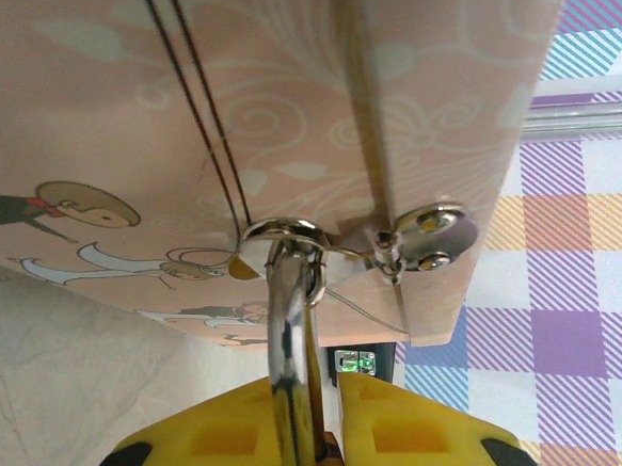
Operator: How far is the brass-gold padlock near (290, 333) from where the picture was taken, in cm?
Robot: Roughly 5.8 centimetres
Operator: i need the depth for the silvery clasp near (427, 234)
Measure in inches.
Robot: Roughly 2.6 inches
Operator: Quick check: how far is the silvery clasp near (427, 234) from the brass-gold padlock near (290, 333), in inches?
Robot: Roughly 1.1 inches
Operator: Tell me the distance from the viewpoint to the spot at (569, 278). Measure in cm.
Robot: Roughly 59.9 centimetres
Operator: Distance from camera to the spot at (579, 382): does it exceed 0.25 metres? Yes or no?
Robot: Yes
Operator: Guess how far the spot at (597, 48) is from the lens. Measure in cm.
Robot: Roughly 52.9 centimetres
